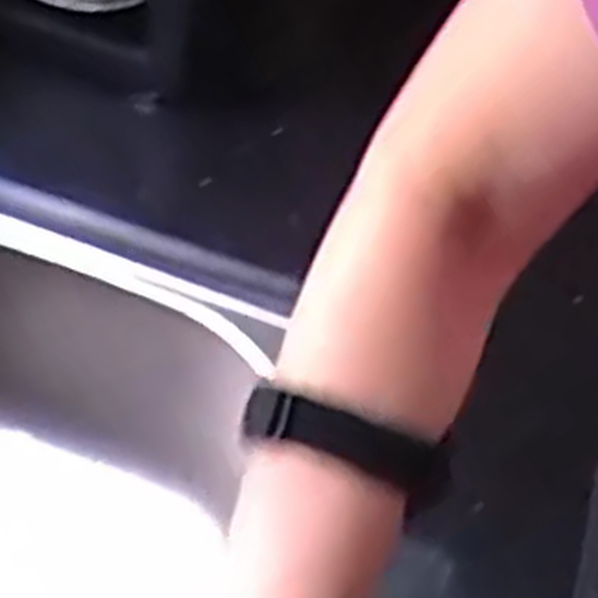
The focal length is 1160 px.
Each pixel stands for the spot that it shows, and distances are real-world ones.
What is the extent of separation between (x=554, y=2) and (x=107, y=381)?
53.5cm

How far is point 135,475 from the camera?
79.6 cm

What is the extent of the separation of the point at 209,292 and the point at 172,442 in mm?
156

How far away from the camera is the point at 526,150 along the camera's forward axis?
37.7cm

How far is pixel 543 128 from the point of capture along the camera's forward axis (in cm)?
37.3

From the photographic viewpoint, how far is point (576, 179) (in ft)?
1.269

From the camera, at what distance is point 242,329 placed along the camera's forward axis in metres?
0.669

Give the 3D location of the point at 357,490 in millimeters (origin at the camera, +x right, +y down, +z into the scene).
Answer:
(20, 64, 403)

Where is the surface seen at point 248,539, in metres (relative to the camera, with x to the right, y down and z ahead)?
(-0.017, 0.081, 0.400)

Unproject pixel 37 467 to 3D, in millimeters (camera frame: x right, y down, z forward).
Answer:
(-179, 115, 803)

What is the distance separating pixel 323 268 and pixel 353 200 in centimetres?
2.9

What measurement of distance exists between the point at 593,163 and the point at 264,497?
15.6cm

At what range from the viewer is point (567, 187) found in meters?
0.388

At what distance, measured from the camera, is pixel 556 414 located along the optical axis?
83.2 cm

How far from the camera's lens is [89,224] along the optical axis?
0.708m

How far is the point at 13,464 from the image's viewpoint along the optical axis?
804mm

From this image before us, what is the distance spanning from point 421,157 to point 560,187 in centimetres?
4.8
